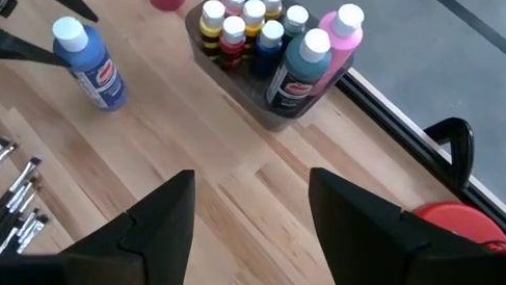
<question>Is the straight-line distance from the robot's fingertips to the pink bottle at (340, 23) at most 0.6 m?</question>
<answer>Yes.</answer>
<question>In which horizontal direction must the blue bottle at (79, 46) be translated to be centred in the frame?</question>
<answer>Right.</answer>
